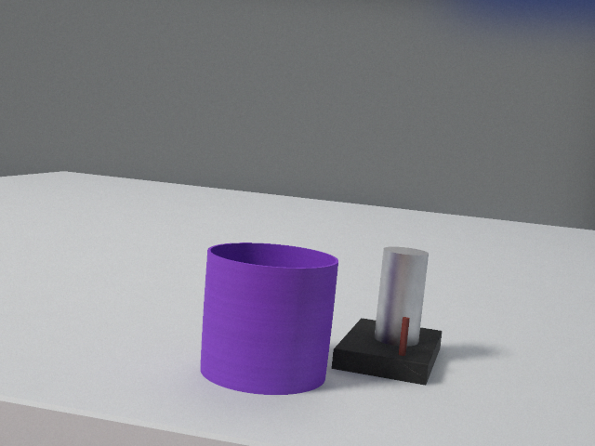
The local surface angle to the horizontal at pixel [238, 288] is 90 degrees.
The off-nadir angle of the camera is 82 degrees.
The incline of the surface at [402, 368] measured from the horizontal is 90 degrees.
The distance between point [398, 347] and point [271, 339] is 11 centimetres.
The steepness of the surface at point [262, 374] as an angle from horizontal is 89 degrees.
